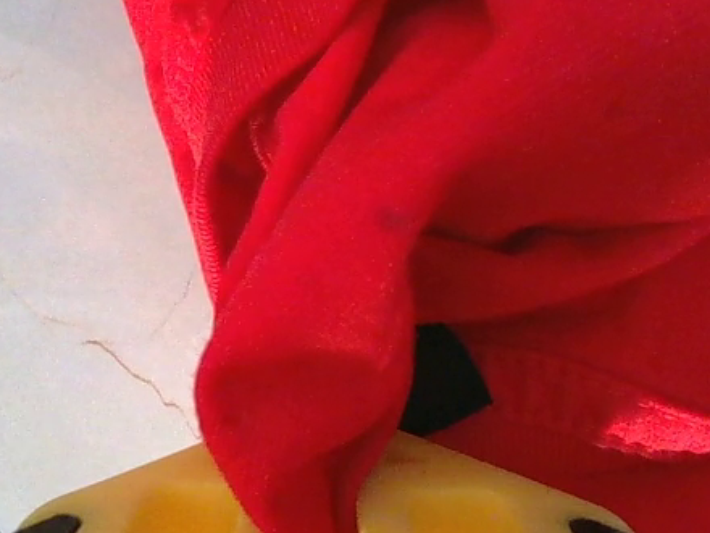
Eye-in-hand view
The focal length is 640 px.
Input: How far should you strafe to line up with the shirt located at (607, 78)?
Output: right by 4 centimetres
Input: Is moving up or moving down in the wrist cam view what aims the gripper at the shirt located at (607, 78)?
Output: up
